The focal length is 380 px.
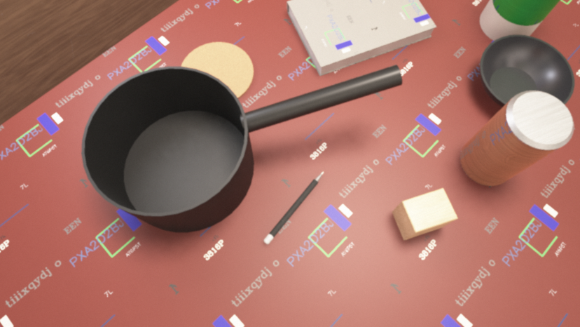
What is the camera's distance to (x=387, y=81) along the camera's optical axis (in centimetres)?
39.1

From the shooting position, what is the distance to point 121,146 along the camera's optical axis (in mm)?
471

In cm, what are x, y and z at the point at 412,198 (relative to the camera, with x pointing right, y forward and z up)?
(13.5, 41.9, -3.9)

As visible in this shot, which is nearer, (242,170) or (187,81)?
(242,170)

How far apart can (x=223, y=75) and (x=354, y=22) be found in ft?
0.649

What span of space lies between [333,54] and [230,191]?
245 mm

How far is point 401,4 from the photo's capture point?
0.552 m

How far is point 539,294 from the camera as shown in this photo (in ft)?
1.404

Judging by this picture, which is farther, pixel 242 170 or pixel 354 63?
pixel 354 63

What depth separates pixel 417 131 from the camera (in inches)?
19.78

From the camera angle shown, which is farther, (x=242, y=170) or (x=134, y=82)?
(x=134, y=82)

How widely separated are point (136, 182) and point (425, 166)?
0.362m

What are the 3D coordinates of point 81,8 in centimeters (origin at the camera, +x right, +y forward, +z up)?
(-39.1, 72.8, 29.1)

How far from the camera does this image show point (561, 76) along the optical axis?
0.502m

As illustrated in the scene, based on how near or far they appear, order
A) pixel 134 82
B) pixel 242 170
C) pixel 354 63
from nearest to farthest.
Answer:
pixel 242 170 → pixel 134 82 → pixel 354 63

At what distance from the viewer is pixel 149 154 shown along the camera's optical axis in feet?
1.607

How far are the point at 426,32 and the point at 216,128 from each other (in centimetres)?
32.5

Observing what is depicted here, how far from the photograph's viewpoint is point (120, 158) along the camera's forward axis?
1.548ft

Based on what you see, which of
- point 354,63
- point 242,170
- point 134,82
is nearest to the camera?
point 242,170

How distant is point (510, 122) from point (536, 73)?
0.212 metres

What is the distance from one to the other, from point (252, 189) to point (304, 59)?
0.665 feet

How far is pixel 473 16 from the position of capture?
0.570 meters

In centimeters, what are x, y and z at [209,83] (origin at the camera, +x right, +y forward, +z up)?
(-9.2, 44.0, 9.1)
